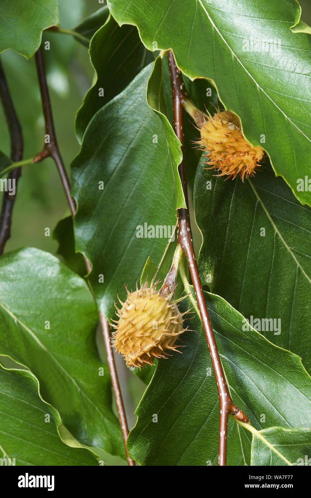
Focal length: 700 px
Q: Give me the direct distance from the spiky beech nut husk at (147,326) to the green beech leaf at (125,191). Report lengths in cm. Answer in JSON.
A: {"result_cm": 6.2}
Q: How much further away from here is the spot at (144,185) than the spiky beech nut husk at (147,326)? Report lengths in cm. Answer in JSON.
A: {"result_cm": 4.6}
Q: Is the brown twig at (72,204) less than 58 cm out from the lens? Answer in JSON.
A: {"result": true}
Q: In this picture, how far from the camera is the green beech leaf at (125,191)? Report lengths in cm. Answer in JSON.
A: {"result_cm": 23.1}
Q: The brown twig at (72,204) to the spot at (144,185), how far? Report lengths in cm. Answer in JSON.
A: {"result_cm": 2.9}
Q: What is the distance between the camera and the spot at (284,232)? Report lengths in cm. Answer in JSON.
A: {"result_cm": 21.4}
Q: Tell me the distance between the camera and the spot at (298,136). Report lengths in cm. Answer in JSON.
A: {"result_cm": 18.1}
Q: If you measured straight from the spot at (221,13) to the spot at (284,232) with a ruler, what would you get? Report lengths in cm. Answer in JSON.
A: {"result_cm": 6.7}
